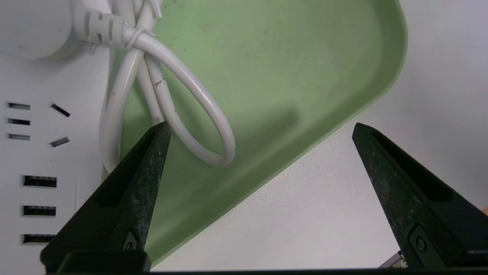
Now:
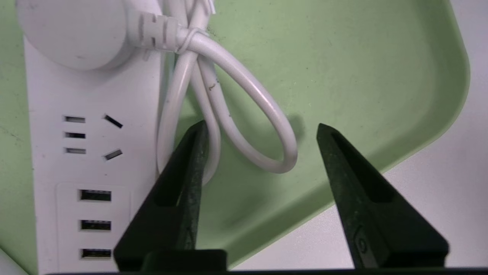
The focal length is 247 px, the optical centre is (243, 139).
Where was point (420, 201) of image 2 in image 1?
hidden
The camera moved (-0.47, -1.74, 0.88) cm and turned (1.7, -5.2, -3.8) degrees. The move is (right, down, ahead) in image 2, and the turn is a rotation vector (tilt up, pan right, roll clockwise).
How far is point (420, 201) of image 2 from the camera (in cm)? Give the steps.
Same point in image 1: hidden, so can't triangulate
Depth ≈ 16.4 cm
